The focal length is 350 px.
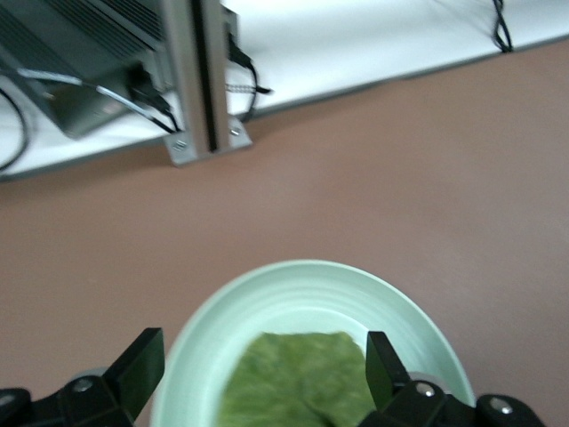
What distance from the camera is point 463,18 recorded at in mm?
570

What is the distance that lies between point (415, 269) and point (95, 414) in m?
0.26

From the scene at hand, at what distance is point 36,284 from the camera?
26.2 centimetres

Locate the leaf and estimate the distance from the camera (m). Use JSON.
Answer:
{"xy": [297, 382], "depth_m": 0.229}

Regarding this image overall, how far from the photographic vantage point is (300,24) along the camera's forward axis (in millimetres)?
515

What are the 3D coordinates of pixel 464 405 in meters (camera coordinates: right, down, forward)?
(0.055, 0.059, 0.106)

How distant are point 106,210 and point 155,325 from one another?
0.12m

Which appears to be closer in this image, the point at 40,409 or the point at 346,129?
the point at 40,409

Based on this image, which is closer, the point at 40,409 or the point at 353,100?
the point at 40,409

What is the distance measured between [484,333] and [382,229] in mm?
115

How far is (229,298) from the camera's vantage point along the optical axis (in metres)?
0.25

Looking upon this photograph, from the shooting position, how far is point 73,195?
310 millimetres

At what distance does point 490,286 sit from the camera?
0.964ft

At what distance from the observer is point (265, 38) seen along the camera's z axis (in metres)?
0.49

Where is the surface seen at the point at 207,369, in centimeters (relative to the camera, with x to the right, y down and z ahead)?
(-5.4, 10.3, 23.2)

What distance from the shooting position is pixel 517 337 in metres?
0.27

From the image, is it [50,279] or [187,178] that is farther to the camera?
[187,178]

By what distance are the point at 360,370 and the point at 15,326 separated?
9.71 inches
